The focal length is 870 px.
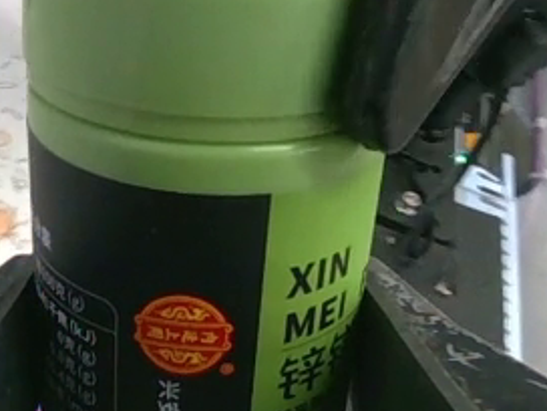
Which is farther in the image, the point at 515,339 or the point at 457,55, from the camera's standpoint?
the point at 515,339

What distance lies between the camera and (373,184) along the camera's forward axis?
0.113 metres

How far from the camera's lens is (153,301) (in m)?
0.107

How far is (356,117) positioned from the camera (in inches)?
3.79

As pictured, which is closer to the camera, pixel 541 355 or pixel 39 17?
pixel 39 17

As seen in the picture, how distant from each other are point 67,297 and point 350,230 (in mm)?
38

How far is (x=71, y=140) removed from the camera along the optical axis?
0.329ft

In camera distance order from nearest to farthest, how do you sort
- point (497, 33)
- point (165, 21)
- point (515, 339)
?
point (165, 21) → point (497, 33) → point (515, 339)

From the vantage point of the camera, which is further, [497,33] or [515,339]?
[515,339]

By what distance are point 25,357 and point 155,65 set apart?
5.5 cm

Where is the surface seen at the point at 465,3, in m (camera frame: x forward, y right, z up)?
(0.102, 0.022, 0.024)

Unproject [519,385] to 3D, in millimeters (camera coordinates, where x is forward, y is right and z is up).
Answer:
(93, 26, -19)

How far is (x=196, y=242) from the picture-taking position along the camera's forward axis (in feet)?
0.336

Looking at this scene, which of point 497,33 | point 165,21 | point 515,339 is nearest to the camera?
point 165,21

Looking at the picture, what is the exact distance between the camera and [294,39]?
0.093m

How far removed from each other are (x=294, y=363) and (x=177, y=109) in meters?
0.040

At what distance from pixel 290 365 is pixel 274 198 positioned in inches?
1.04

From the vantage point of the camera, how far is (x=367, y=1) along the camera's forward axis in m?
0.095

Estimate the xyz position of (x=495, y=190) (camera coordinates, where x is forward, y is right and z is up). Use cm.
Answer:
(56.6, 14.1, 1.0)

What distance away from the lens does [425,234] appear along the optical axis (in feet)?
1.686

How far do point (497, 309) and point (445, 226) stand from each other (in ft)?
0.184

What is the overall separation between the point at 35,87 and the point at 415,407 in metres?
0.059

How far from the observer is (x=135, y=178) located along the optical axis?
3.91 inches
